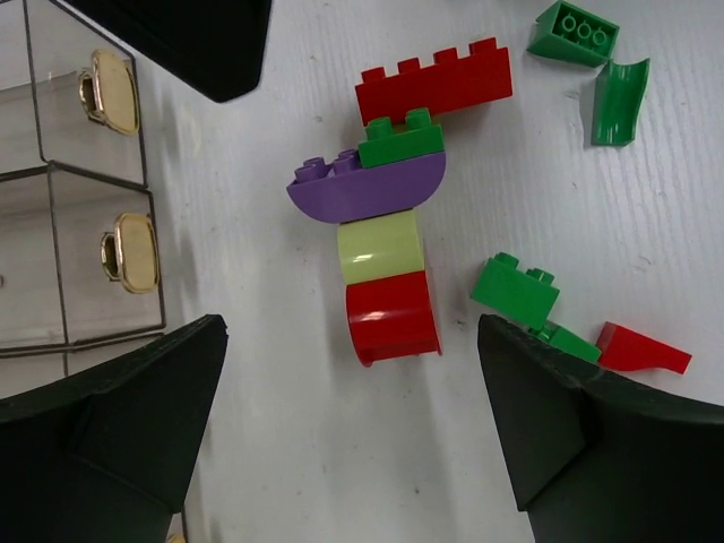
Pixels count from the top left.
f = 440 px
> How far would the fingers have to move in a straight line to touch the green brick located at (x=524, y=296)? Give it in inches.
3.1 inches.
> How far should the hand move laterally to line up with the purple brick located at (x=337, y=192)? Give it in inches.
0.2 inches left.
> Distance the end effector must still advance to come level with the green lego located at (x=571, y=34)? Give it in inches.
5.0 inches.
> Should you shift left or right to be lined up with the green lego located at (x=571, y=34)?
Right.
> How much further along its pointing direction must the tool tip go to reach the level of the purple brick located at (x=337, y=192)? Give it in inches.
2.1 inches.
